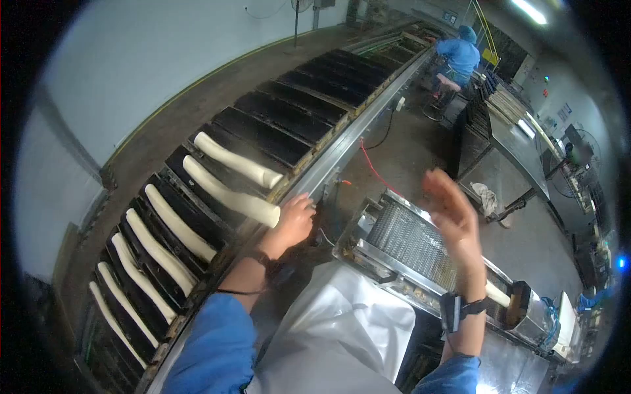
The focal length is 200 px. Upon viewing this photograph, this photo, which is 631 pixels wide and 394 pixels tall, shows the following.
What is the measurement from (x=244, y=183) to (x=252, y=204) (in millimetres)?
86

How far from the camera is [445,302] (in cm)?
26.0

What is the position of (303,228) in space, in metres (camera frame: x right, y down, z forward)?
(-0.047, 0.057, 0.484)

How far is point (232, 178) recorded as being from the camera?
0.471m

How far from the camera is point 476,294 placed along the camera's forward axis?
23.1 centimetres

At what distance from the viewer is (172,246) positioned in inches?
15.30

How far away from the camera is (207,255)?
16.04 inches

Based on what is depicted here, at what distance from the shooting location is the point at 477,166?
136.0 cm

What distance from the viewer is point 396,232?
0.574 m

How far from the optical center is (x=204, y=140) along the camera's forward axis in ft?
1.784

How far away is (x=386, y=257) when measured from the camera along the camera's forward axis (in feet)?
1.753

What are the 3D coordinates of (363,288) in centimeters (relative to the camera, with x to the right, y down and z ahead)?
(14.7, 30.3, 68.4)

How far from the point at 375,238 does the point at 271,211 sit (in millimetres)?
309

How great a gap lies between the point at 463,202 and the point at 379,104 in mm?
687

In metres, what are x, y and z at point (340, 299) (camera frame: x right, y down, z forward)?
(0.052, 0.285, 0.564)
